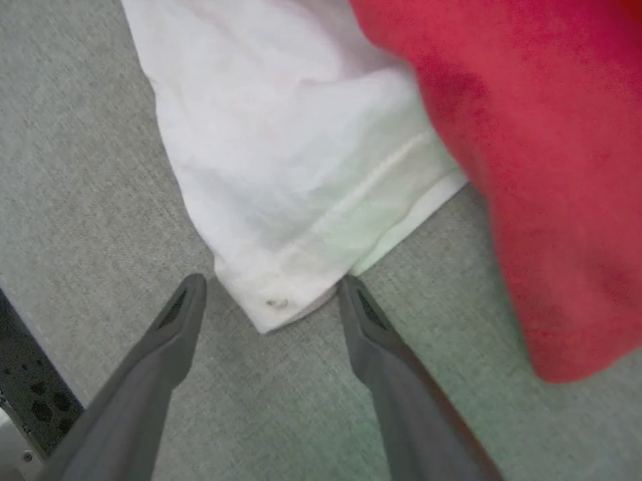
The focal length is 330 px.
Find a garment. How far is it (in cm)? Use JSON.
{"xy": [314, 165], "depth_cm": 10.4}
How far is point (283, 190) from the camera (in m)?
0.106
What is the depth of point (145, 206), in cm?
12.2
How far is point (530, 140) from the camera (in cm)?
9.7
